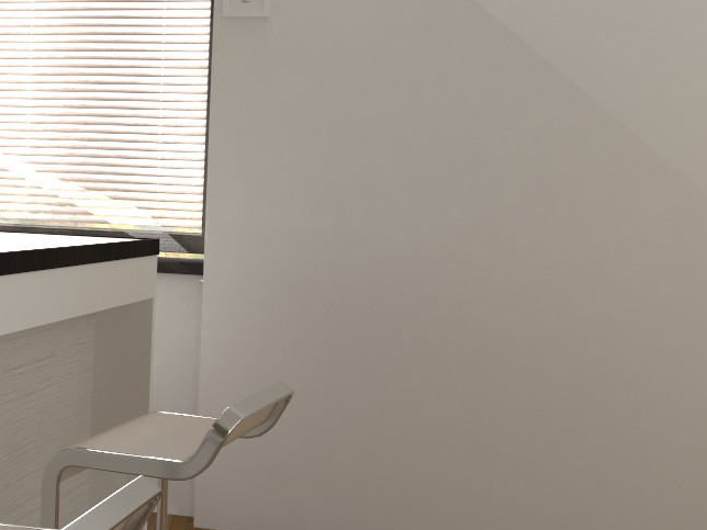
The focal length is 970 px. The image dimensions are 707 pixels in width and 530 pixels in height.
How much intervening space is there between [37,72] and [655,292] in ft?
8.78

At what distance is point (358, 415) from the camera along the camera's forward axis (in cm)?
366

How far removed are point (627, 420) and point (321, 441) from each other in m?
1.10

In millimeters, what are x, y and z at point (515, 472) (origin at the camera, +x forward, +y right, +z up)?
(3572, 576, -739)

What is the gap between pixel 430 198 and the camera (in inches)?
140

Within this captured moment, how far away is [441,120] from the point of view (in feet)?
11.6

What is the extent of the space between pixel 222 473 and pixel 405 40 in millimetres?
1780

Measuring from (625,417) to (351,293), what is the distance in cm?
105

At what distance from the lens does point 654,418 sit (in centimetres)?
348

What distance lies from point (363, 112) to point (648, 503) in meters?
1.70

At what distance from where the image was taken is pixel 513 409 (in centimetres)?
356

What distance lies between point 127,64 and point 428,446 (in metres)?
2.00

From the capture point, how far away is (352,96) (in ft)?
11.8

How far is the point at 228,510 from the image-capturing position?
148 inches

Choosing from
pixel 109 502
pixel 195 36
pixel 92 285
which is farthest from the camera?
pixel 195 36

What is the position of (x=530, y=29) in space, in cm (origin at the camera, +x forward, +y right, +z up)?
(347, 63, 84)

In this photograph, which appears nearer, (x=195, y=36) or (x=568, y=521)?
(x=568, y=521)

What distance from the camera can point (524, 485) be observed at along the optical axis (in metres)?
3.57

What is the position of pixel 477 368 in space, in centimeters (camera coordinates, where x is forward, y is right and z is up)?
(357, 44, -37)

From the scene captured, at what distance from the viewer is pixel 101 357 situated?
10.6 ft

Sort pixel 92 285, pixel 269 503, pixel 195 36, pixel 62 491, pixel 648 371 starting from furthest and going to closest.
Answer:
pixel 195 36
pixel 269 503
pixel 648 371
pixel 62 491
pixel 92 285

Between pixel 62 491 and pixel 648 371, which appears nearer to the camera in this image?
pixel 62 491

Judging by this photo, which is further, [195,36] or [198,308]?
[195,36]
